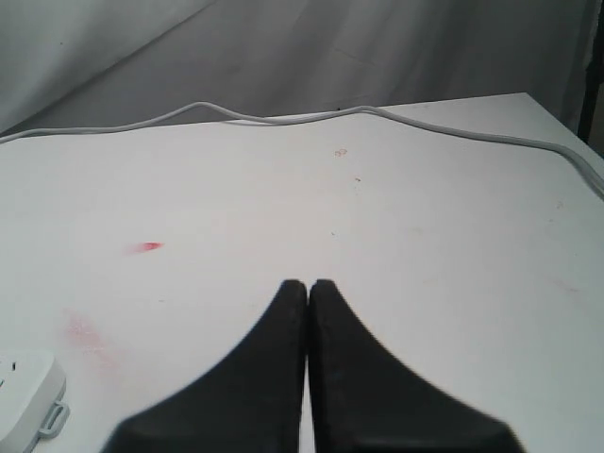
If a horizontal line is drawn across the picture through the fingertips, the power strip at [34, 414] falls below it.
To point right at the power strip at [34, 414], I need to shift 0.161 metres to the left and 0.143 metres down.
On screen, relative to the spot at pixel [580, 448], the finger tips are higher.
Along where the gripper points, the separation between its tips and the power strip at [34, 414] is 0.123 metres.
